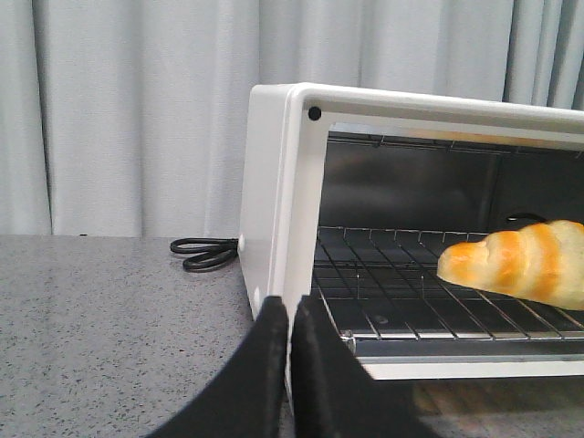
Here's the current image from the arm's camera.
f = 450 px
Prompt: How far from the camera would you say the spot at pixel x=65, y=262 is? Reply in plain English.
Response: The spot at pixel x=65, y=262 has a depth from the camera of 48.7 centimetres.

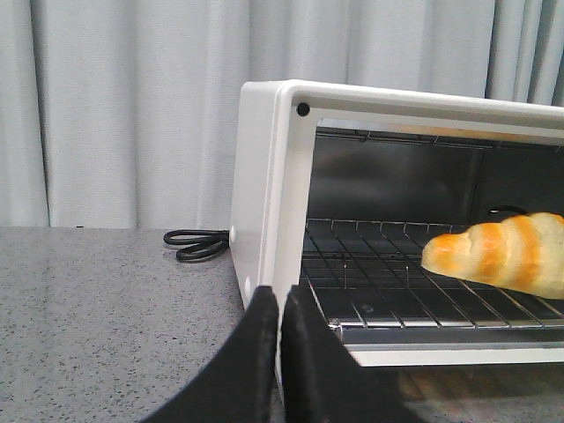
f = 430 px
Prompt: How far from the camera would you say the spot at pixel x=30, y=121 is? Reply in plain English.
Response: The spot at pixel x=30, y=121 has a depth from the camera of 52.6 centimetres.

